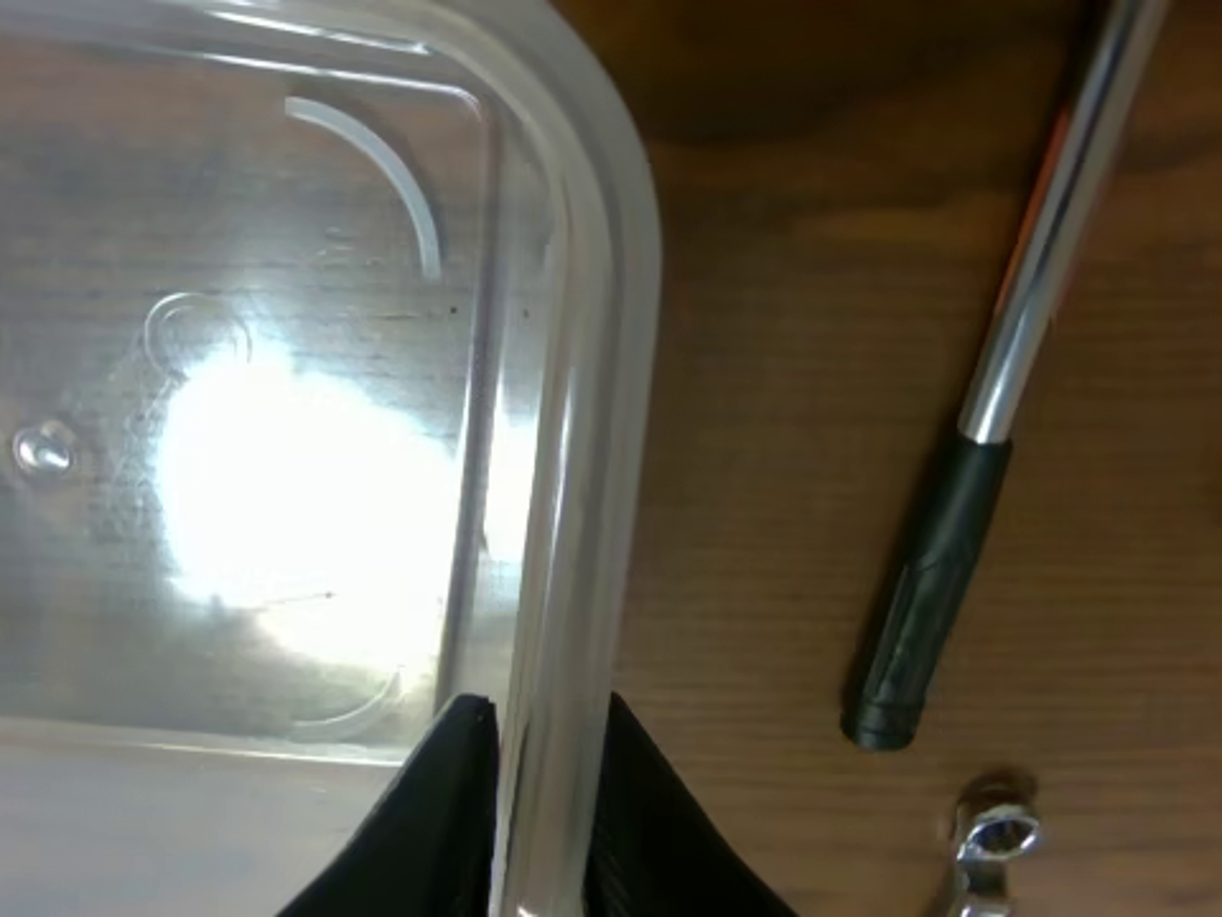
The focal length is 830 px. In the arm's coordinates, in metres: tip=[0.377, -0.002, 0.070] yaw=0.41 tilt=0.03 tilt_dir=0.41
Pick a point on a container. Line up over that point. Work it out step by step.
Container: pixel (187, 268)
Where the gripper would land: (510, 461)
Gap right in the picture ≈ -0.059 m
Gap up in the picture ≈ 0.039 m
Picture right, in the arm's axes = (cos(yaw), sin(yaw)) = (cos(0.41), sin(0.41)) = (0.917, 0.399)
Picture up, in the arm's axes = (-sin(yaw), cos(yaw)) = (-0.399, 0.917)
Move = gap right × picture right + gap up × picture up = -0.059 × (0.917, 0.399) + 0.039 × (-0.399, 0.917) = (-0.070, 0.012) m
New position = tip + move = (0.377, -0.002) + (-0.070, 0.012) = (0.307, 0.010) m
Distance to move = √((-0.070)² + 0.012²) = 0.071 m
Lined up already (within 0.02 m)? 0.071 ≥ 0.02, so no
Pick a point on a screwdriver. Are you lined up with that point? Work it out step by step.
Screwdriver: pixel (945, 533)
Where the gripper would land: (510, 461)
Gap right in the picture ≈ 0.088 m
Gap up in the picture ≈ -0.012 m
Picture right, in the arm's axes = (cos(yaw), sin(yaw)) = (cos(0.41), sin(0.41)) = (0.917, 0.399)
Picture up, in the arm's axes = (-sin(yaw), cos(yaw)) = (-0.399, 0.917)
Move = gap right × picture right + gap up × picture up = 0.088 × (0.917, 0.399) + (-0.012) × (-0.399, 0.917) = (0.085, 0.024) m
New position = tip + move = (0.377, -0.002) + (0.085, 0.024) = (0.462, 0.022) m
Distance to move = √(0.085² + 0.024²) = 0.088 m
Lined up (within 0.02 m)? 0.088 ≥ 0.02, so no
